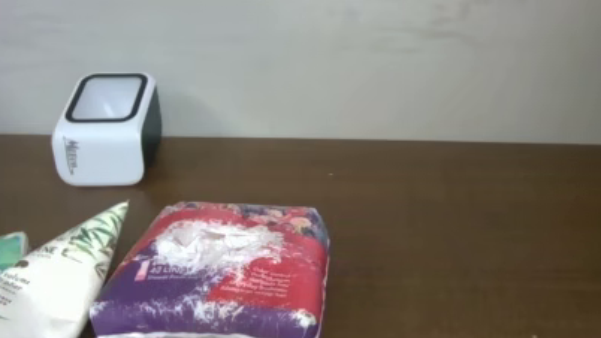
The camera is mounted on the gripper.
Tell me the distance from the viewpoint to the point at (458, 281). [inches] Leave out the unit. 14.7
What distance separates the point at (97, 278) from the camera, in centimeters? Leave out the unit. 34.7
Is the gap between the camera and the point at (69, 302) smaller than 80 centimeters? yep
